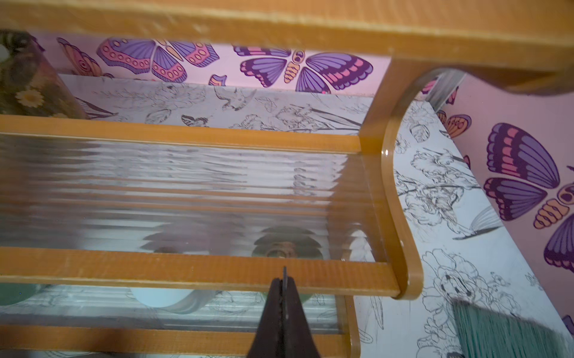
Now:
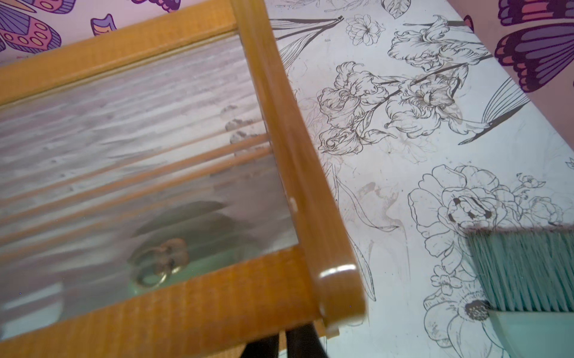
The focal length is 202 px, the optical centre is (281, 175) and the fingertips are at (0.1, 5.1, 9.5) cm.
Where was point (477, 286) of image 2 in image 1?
[457, 342]
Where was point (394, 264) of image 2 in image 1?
[399, 307]
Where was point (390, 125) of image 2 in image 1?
[406, 210]
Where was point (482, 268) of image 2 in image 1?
[461, 329]
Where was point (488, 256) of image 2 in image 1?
[467, 322]
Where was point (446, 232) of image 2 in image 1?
[438, 296]
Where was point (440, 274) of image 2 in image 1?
[431, 325]
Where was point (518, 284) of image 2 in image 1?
[485, 347]
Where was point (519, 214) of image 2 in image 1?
[490, 300]
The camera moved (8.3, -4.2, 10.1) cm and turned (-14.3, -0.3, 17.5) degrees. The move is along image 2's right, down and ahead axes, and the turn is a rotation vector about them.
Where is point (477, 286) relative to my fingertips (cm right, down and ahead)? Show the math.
Same point in image 1: (457, 342)
Lens distortion: small, but non-square pixels can throw off triangulation
Estimated depth: about 18.5 cm
Right of the camera: about 18.0 cm
Down from the camera: about 9.5 cm
Offset = (right, down, depth) - fingertips = (18.0, 9.5, 18.5) - (0.1, 5.1, 9.5) = (17.9, 4.4, 9.0) cm
Between the fingers? no
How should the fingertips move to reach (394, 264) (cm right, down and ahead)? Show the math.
Same point in image 1: (399, 307)
Lens distortion: small, but non-square pixels can throw off triangulation
Estimated depth: about 19.8 cm
Right of the camera: about 11.1 cm
Down from the camera: about 8.1 cm
Offset = (right, down, depth) - fingertips = (11.1, 8.1, 19.8) - (0.1, 5.1, 9.5) = (11.0, 3.0, 10.3) cm
Between the fingers? no
